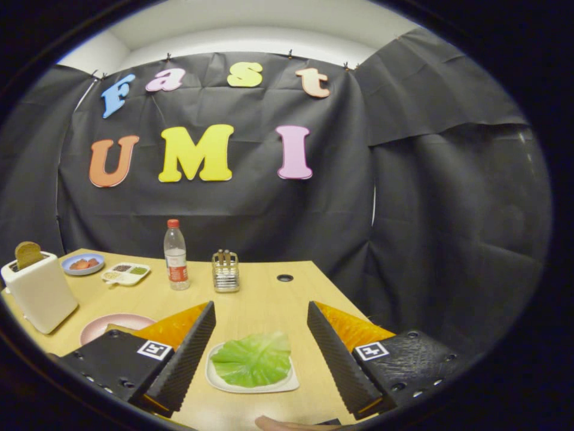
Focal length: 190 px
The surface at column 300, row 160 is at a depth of 0.887 meters.
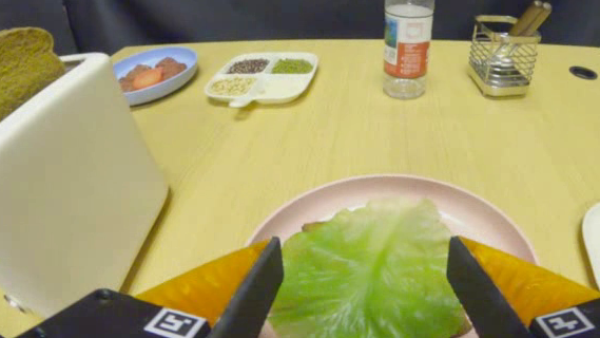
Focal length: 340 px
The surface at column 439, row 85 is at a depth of 0.468 meters.
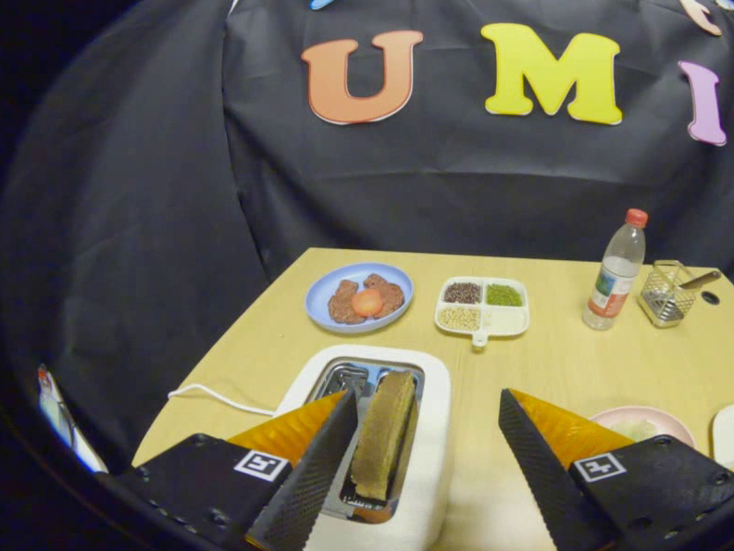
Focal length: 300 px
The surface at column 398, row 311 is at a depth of 0.482 meters.
